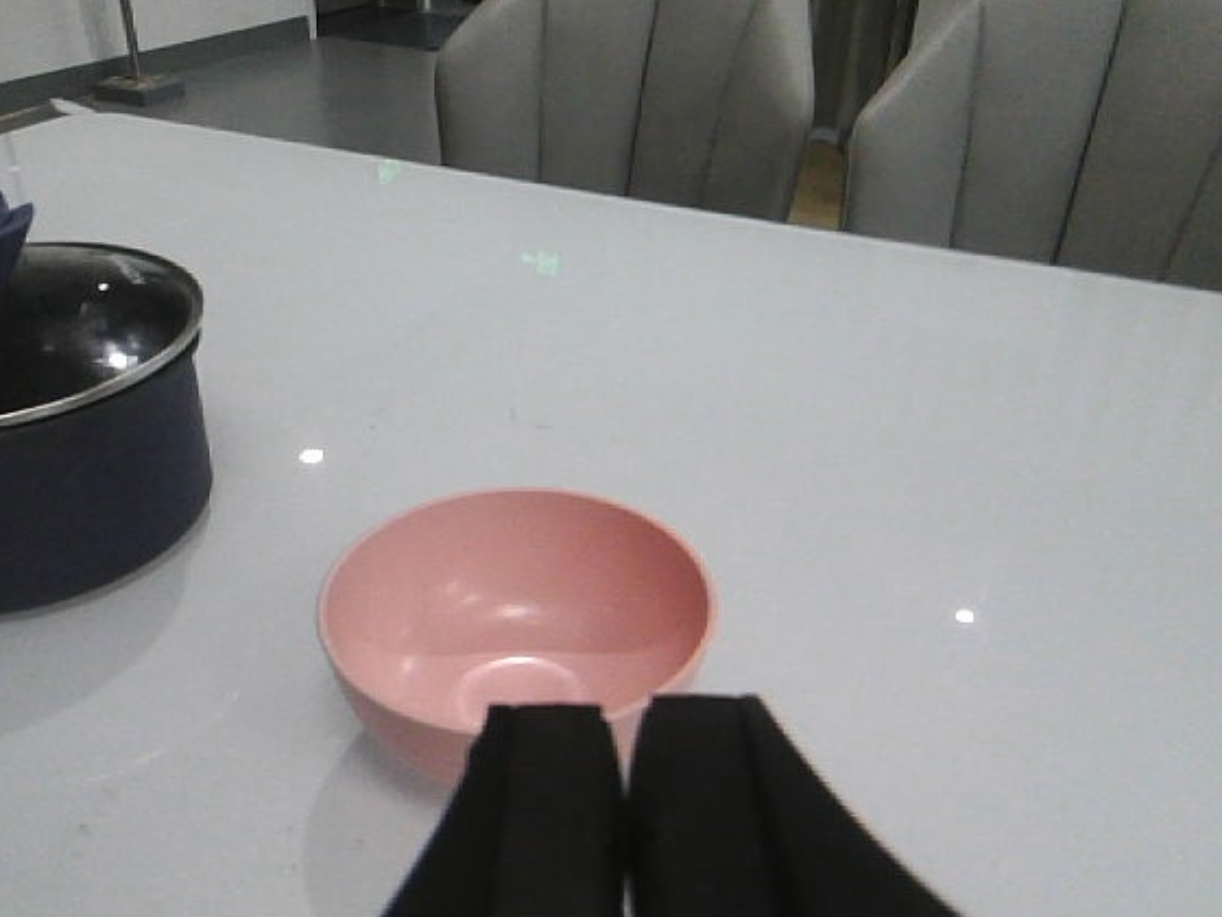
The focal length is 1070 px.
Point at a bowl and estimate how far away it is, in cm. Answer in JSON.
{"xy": [522, 594], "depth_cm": 41.8}
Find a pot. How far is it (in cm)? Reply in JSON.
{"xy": [62, 474], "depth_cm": 41.5}
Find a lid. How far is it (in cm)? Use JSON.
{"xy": [90, 317], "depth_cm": 45.6}
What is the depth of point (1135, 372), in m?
0.667
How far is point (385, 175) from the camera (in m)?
0.948
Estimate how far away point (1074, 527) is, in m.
0.523
